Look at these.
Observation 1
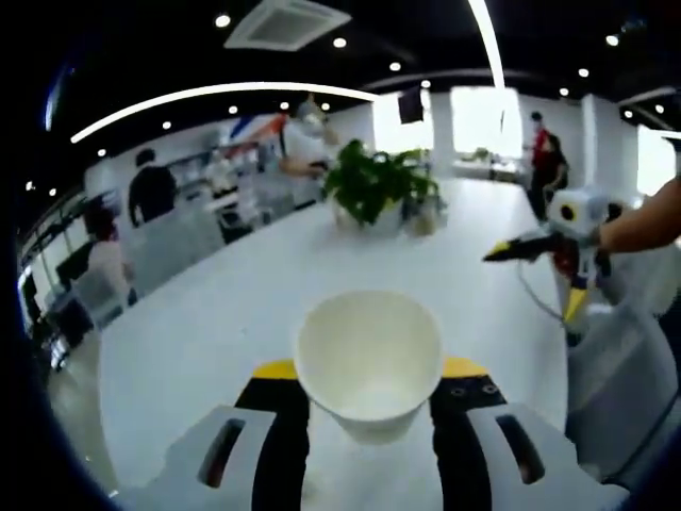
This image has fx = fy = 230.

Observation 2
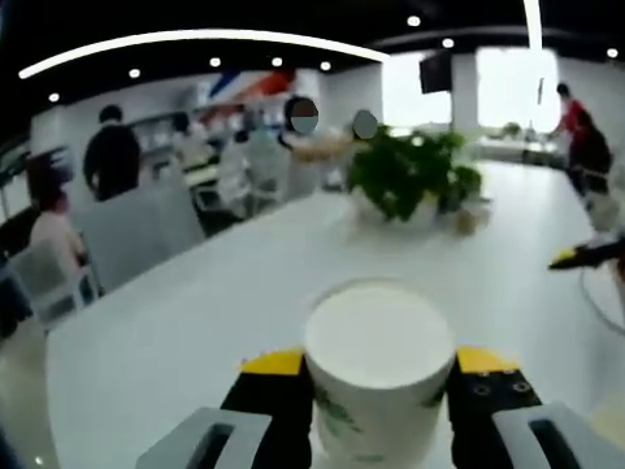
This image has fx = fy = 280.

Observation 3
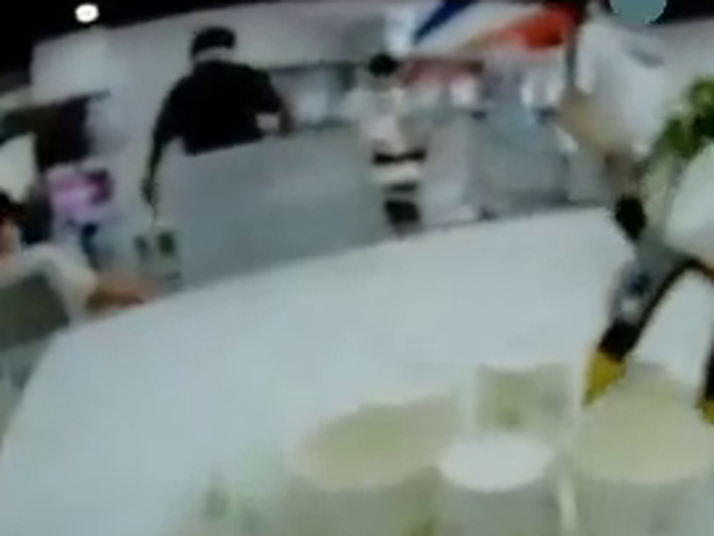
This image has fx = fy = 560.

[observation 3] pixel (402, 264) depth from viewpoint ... 99.2cm
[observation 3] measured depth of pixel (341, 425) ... 29.0cm
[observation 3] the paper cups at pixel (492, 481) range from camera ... 21.7cm
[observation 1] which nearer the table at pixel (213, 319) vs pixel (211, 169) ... the table at pixel (213, 319)
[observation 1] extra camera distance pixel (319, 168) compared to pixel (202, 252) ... 47.4cm
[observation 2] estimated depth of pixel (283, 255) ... 76.1cm
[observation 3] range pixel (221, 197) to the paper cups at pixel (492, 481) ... 99.2cm
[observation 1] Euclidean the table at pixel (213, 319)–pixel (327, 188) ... 54.2cm
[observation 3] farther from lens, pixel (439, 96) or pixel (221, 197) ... pixel (439, 96)
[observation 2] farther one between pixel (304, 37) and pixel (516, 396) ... pixel (304, 37)
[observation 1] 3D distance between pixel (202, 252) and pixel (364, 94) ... 539.9cm
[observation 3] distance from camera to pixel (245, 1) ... 462.1cm
